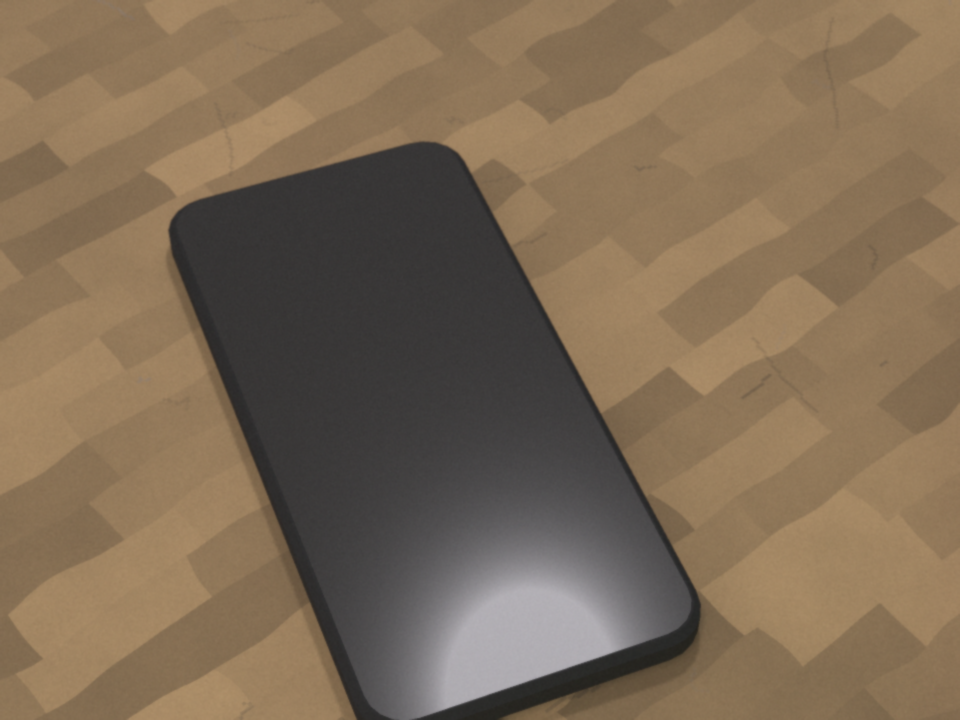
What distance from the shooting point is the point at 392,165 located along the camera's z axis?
0.473 m

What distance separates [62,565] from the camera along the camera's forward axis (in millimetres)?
412

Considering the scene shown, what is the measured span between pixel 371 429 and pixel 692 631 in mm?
79

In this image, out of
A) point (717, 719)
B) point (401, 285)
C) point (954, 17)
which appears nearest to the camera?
point (717, 719)

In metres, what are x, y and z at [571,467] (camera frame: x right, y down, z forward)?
(0.019, 0.022, 0.419)

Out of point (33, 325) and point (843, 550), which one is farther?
point (33, 325)

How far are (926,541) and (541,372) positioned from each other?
8.7 centimetres

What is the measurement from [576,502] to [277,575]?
6.2 centimetres

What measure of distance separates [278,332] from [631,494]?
8.5 cm

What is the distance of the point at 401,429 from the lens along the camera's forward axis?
42.5 centimetres

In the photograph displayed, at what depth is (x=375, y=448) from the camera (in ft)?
1.383

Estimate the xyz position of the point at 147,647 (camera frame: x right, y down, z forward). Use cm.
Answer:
(-6.5, 5.6, 40.0)

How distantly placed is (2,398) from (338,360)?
7.3 centimetres

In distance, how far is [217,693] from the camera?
39.4 centimetres

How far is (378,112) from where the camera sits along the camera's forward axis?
496 mm

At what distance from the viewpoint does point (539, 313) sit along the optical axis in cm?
44.5

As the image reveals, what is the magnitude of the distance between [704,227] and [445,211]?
61mm

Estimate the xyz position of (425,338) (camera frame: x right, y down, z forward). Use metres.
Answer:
(-0.012, -0.005, 0.440)

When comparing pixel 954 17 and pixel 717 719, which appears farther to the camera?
pixel 954 17

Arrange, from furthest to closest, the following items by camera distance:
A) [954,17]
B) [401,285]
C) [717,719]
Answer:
1. [954,17]
2. [401,285]
3. [717,719]

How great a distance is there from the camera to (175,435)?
0.433 metres

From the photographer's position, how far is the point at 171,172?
0.483 m
